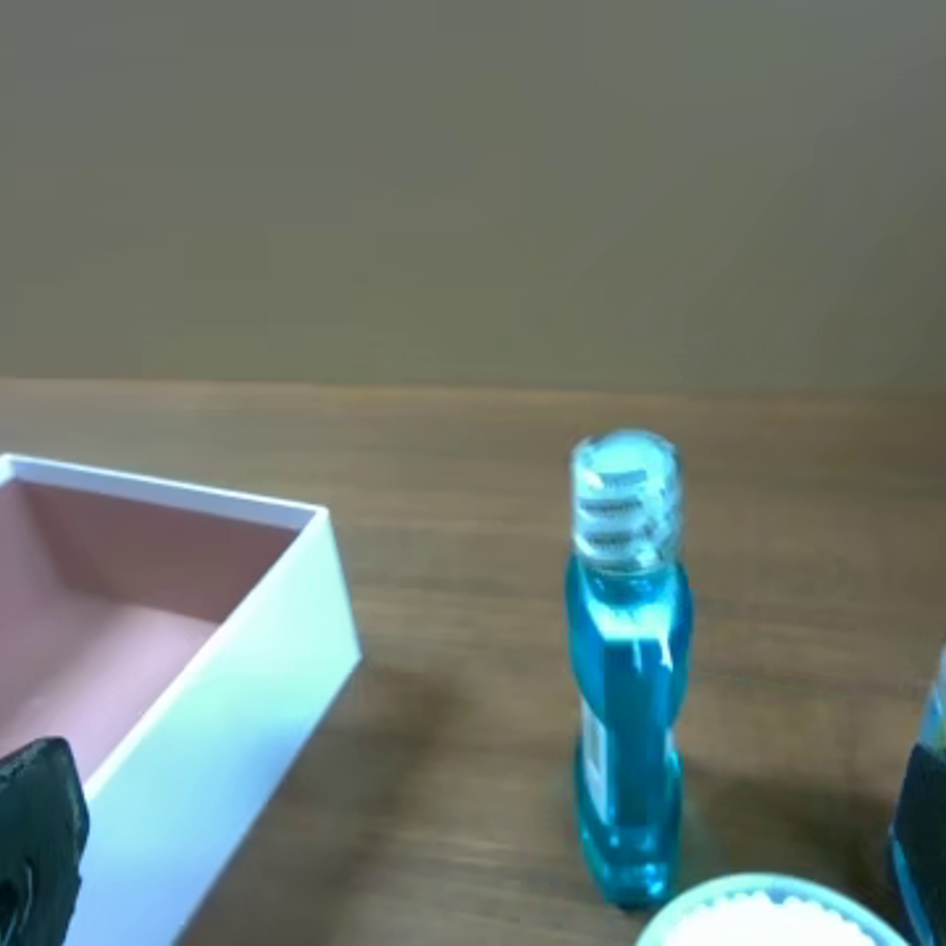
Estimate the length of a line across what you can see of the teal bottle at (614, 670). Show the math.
Physical size ≈ 3.4 cm
Edge pixels: (574, 670), (687, 670)
Apparent size = 687 - 574 = 113 px
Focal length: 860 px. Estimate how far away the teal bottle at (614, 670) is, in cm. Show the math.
Depth = focal length · physical size / apparent size = 860 · 3.4 / 113 = 25.9 cm
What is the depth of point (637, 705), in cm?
24.8
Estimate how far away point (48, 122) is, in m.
0.597
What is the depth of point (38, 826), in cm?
8.5
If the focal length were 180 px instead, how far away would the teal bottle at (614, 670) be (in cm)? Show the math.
Depth = focal length · physical size / apparent size = 180 · 3.4 / 113 = 5.4 cm
